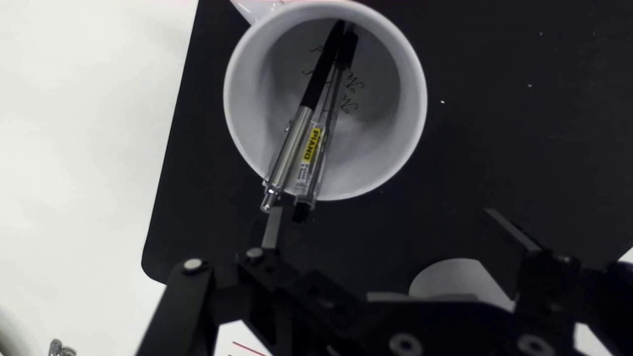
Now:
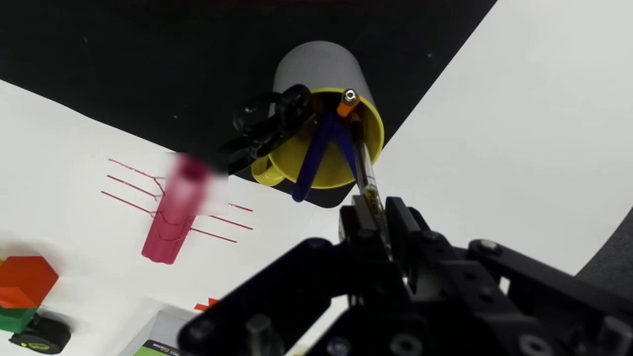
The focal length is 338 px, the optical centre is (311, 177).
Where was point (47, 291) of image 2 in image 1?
out of view
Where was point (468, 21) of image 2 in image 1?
[623, 240]
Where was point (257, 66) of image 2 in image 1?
[393, 275]
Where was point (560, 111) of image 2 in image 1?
out of view
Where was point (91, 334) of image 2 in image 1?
out of view
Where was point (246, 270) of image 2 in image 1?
out of view
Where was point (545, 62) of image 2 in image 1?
out of view
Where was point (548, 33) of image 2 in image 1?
out of view
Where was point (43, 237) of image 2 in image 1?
out of view
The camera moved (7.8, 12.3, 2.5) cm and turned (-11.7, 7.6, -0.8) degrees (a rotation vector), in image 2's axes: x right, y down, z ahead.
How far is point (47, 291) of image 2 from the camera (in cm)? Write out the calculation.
In image 1: out of view, so can't triangulate
Depth by eye ≈ 47.5 cm
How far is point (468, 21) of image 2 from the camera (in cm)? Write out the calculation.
In image 1: (623, 240)
Lens distortion: small
With the camera's turn undone = (623, 240) rotated by (11.7, -7.6, 0.8) degrees = (544, 171)
Parallax in y = 171 - 21 = 150 px
Pixels from centre = 171 - 177 = -6 px
Depth = (focal length × move down - pixels from centre × move ahead) / parallax = (338 × 12.3 - (-6) × 2.5) / 150 = (4157.4 - (-15)) / 150 = 4172.4 / 150 = 27.8 cm
